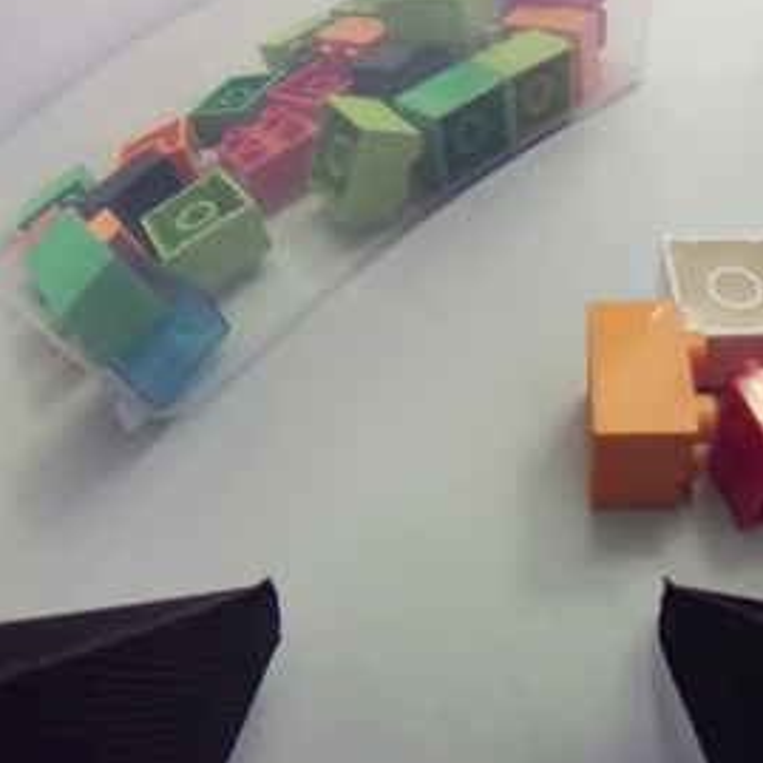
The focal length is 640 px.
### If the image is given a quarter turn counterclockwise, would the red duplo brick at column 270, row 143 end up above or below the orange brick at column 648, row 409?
Below.

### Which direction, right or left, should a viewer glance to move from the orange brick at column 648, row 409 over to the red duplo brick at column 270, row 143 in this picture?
Left.

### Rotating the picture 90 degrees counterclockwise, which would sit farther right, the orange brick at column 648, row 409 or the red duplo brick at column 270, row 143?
The orange brick.

